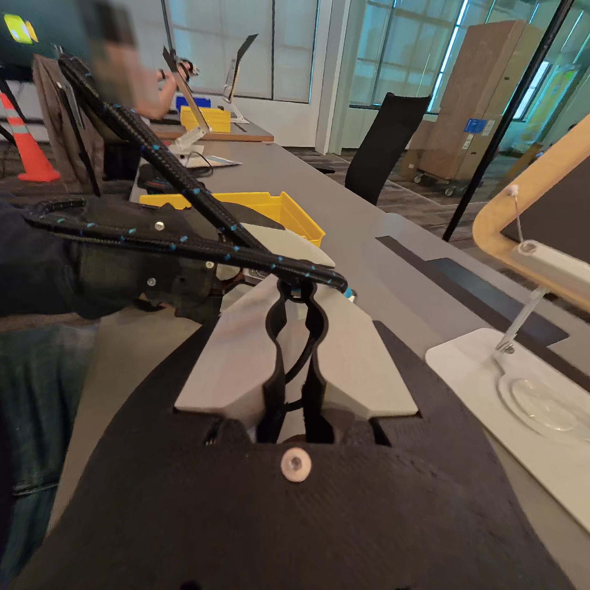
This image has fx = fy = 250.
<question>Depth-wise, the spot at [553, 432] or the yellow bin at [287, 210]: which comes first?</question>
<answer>spot at [553, 432]</answer>
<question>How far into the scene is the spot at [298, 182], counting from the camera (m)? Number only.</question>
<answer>0.98</answer>
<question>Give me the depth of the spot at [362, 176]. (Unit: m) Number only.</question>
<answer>1.22</answer>
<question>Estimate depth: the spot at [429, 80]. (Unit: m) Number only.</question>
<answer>4.82</answer>
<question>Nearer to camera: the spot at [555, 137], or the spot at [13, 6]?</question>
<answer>spot at [13, 6]</answer>
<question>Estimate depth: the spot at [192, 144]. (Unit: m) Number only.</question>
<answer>1.37</answer>
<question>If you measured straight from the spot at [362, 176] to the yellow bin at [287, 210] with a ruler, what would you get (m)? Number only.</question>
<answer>0.88</answer>
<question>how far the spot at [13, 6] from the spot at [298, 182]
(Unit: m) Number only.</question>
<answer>3.24</answer>
